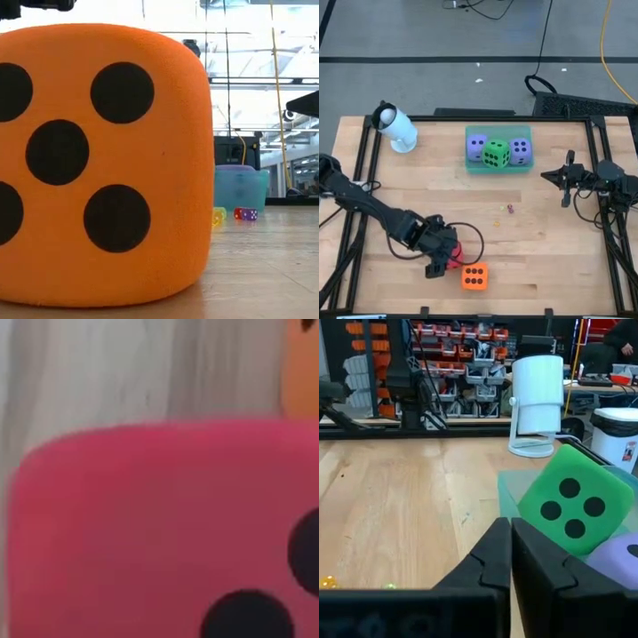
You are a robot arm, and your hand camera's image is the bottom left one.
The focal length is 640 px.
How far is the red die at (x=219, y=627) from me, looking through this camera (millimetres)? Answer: 111 millimetres from the camera.
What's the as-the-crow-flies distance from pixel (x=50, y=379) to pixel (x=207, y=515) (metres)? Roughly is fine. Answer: Around 0.10 metres.
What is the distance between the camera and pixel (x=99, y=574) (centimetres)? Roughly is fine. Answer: It's about 11 centimetres away.
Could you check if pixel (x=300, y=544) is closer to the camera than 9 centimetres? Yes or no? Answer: No
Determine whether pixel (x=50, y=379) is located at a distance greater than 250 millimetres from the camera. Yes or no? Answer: No
